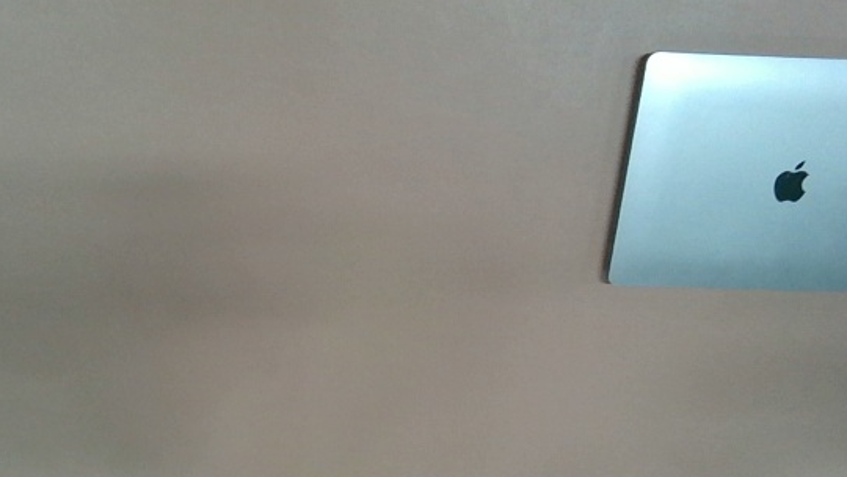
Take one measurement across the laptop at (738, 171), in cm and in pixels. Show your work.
Actual size ≈ 21.4 cm
Endpoints: (735, 288), (741, 56)
Apparent size = √((741 - 735)² + (288 - 56)²) = 232 px
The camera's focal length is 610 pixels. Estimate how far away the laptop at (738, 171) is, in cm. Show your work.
Depth = focal length × actual size / apparent size = 610 × 21.4 / 232 = 56.3 cm
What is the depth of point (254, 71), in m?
0.52
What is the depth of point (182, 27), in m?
0.50
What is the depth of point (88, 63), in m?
0.51
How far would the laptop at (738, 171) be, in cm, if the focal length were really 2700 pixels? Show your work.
Depth = focal length × actual size / apparent size = 2700 × 21.4 / 232 = 249.1 cm
